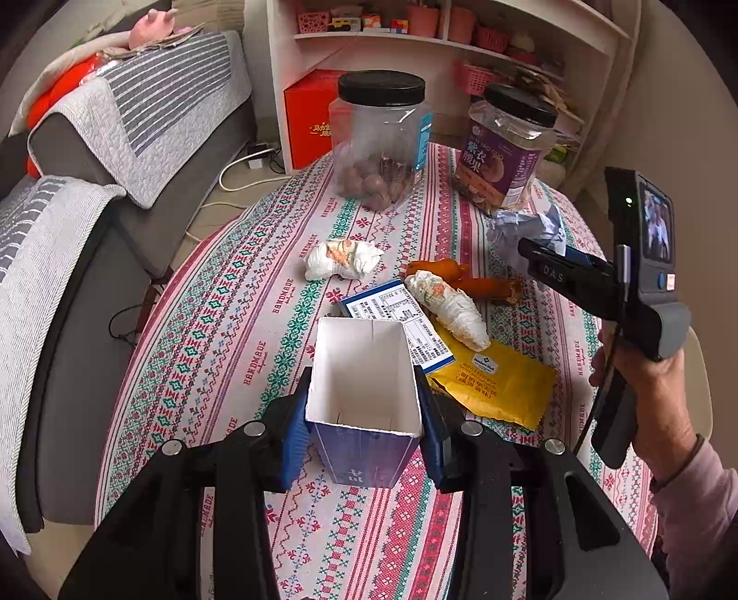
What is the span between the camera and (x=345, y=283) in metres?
0.276

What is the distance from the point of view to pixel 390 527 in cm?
16.2

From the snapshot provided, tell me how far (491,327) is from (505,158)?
19.6 centimetres

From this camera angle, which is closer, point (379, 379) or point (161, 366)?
point (379, 379)

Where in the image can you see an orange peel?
[484, 288]

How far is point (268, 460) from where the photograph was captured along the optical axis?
6.9 centimetres

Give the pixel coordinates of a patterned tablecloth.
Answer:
(222, 333)

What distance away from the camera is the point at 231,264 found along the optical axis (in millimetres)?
288

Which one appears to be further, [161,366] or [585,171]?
[585,171]

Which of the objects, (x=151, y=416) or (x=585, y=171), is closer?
(x=151, y=416)

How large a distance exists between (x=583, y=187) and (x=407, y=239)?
928mm

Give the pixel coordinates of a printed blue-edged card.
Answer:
(397, 319)

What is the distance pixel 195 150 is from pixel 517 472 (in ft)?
2.723

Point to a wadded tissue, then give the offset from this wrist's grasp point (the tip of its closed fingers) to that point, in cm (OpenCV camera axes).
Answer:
(450,309), offset (7.1, -3.1, 9.4)

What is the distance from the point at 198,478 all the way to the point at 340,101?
0.319 meters

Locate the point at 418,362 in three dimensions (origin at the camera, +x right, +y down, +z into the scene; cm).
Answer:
(3.9, 4.1, 19.9)

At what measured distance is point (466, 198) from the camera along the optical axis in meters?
0.362

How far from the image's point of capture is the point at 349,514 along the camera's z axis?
0.545 feet

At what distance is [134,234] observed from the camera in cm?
42.9

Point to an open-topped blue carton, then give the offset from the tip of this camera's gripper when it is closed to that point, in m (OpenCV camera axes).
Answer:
(365, 397), offset (0.001, 0.014, 0.013)

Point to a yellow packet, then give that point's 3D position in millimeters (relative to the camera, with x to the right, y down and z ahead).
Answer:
(494, 383), at (111, 67, 217)

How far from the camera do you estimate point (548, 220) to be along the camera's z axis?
0.233 m

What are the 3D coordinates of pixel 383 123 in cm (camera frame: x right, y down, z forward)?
(2.0, -18.0, 24.0)
